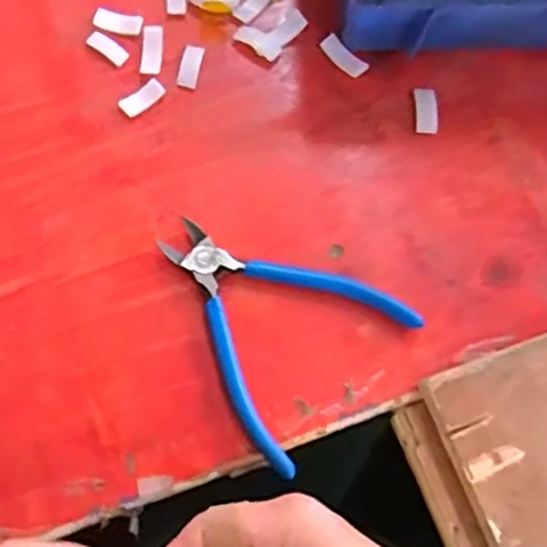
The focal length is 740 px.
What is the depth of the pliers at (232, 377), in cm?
41.9
